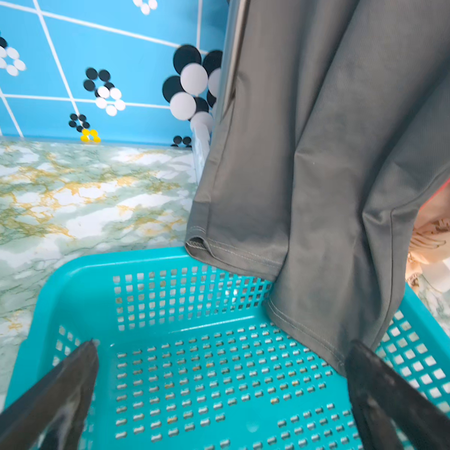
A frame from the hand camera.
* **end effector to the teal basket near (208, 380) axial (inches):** 4.0
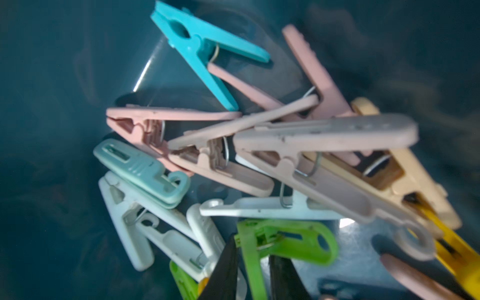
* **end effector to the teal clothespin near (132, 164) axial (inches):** 0.4
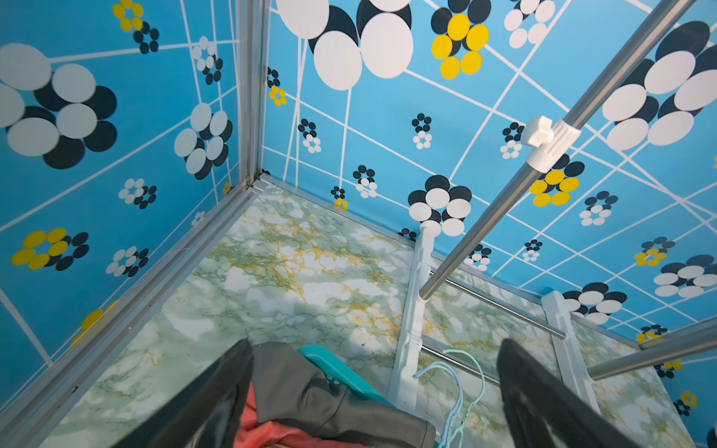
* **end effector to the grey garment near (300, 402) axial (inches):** 3.9
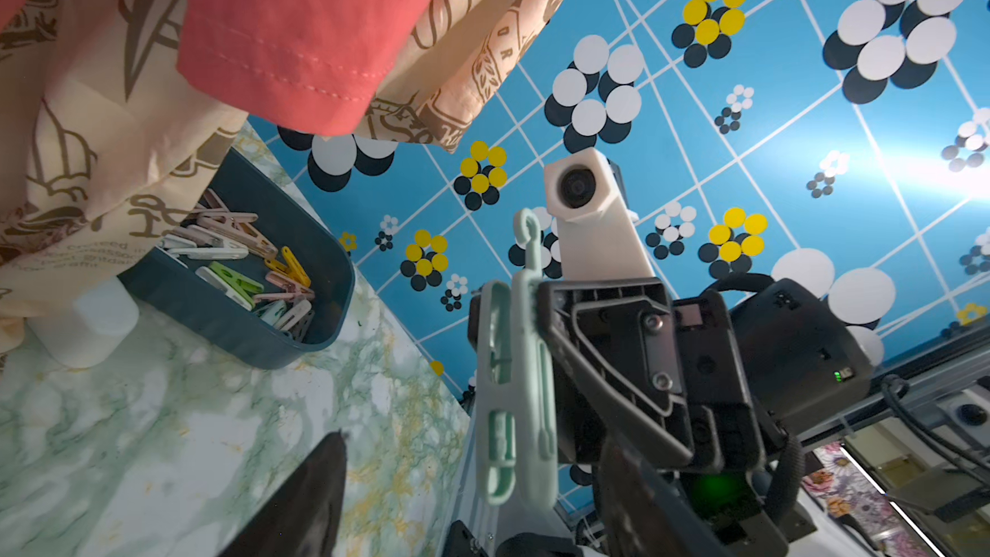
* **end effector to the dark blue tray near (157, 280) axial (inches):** 7.7
